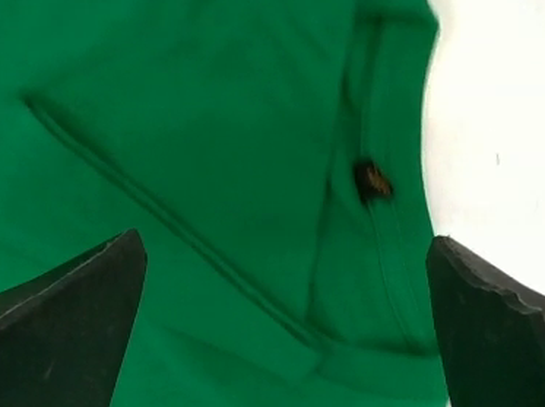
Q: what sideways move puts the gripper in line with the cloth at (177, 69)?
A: Approximately 47 millimetres to the left.
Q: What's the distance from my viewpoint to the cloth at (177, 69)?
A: 231 millimetres, roughly.
